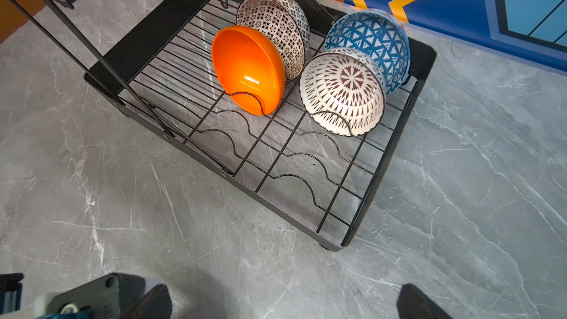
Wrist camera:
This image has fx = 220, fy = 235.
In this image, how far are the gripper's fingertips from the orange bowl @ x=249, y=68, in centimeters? Roughly 30.2 cm.
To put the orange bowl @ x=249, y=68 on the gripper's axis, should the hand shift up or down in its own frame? It's up.
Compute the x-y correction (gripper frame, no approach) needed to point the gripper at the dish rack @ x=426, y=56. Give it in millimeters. Move the gripper 196 mm right and 76 mm up.
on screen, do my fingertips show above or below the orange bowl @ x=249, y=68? In the picture, the fingertips are below the orange bowl @ x=249, y=68.
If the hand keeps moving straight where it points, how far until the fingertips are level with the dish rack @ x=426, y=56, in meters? About 0.278 m, forward only.
